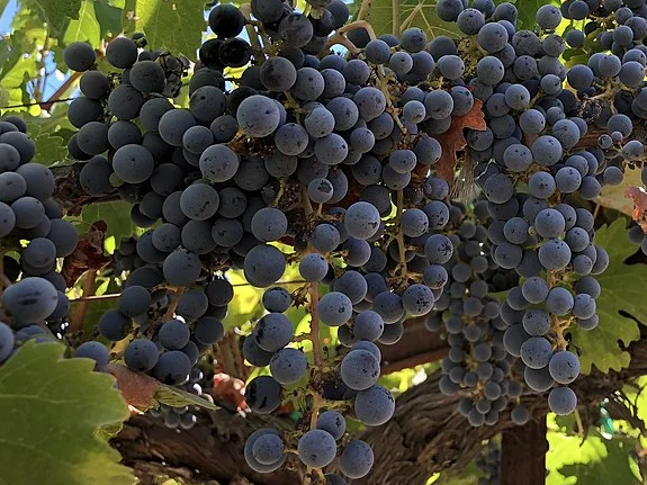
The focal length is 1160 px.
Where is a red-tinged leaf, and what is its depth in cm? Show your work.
Pixel: (457, 140)
Endpoints: (439, 176), (478, 100)
Span in the image = sqrt((478 - 439)^2 + (176 - 100)^2) = 85 px
Physical span ≈ 3.1 cm
Depth = focal length * physical span / span in the image = 1160 * 3.1 / 85 = 42.3 cm
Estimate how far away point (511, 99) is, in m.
0.44
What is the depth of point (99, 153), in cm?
39.0
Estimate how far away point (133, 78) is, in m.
0.39
